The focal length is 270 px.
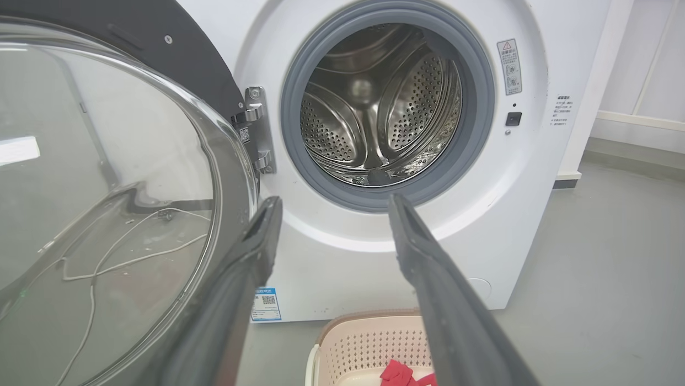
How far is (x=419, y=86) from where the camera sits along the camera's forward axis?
734mm

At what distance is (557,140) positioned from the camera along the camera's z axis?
0.442m

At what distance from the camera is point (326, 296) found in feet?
1.995

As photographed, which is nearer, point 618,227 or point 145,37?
point 145,37

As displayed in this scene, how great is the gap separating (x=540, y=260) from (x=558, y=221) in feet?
0.910

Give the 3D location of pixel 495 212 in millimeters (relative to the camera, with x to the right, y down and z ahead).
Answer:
(289, 38, 511)

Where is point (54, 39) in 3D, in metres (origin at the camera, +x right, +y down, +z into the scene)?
(-0.214, -0.114, 0.184)

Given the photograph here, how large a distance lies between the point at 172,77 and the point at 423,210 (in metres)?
0.442

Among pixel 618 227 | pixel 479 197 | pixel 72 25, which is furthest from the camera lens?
pixel 618 227

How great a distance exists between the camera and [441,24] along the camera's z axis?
370 mm

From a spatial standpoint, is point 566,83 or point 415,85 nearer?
point 566,83

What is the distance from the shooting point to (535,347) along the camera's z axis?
23.69 inches

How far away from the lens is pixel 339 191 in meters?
0.506

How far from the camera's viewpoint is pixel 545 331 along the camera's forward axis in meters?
0.634

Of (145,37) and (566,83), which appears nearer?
(145,37)

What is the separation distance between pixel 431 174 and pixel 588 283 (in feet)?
2.103

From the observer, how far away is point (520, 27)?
1.227ft

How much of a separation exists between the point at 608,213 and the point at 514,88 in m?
0.993

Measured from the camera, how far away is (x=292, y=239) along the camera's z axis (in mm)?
526

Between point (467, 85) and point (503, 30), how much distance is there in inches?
3.45

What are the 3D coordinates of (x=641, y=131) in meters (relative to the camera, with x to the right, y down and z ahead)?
(1.638, -0.337, 1.393)

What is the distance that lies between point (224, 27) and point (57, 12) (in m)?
0.202

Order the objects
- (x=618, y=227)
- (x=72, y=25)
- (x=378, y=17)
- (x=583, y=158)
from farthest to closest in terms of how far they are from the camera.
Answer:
(x=583, y=158) > (x=618, y=227) > (x=378, y=17) > (x=72, y=25)
